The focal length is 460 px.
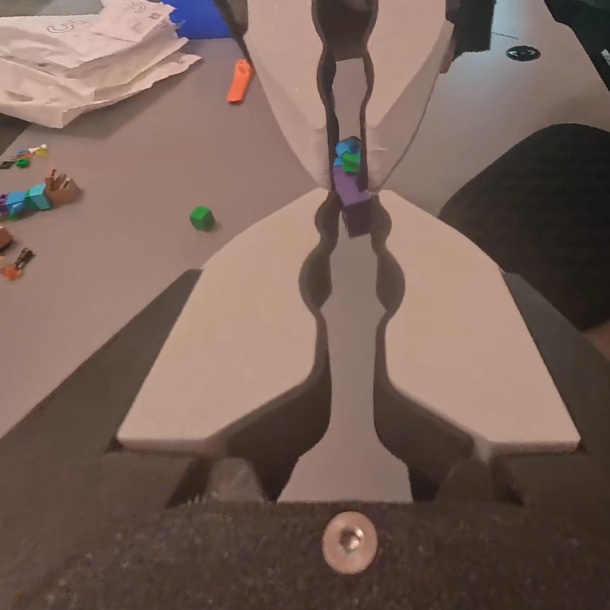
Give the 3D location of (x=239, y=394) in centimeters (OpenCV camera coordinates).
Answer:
(-0.9, 1.2, 7.4)

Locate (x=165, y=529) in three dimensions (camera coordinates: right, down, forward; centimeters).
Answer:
(-1.4, 2.3, 5.7)

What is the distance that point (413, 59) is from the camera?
0.123 meters

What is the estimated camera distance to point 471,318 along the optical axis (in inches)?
3.23

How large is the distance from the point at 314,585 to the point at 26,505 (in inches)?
1.45

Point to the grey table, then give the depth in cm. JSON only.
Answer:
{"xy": [109, 303], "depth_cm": 32.2}

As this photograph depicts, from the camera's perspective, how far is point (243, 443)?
0.070 meters

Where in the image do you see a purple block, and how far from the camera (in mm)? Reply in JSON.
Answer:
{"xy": [355, 206], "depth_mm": 135}

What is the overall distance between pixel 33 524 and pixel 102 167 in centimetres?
40.7

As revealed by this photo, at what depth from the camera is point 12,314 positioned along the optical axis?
0.330 m

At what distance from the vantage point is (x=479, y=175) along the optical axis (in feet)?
1.006

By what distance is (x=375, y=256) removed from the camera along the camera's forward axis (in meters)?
0.306

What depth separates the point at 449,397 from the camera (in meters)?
0.070

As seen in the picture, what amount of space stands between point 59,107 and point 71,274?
191mm

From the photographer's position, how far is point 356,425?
24.7 centimetres
